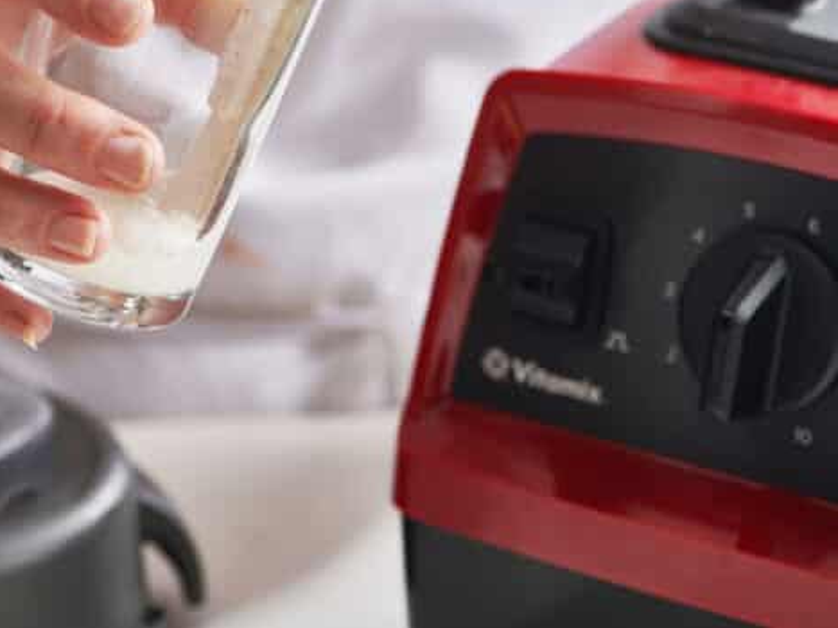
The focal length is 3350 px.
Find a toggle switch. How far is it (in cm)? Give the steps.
Position in the image: (551, 273)
Edges: (548, 221), (553, 323)
Size in the image = √((553 - 548)² + (323 - 221)²) = 102 px
Actual size ≈ 2.1 cm
Distance = focal length · actual size / size in the image = 3350 · 2.1 / 102 = 69.0 cm
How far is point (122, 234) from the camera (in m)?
0.656
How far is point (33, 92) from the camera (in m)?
0.662
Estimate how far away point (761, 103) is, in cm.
68.1
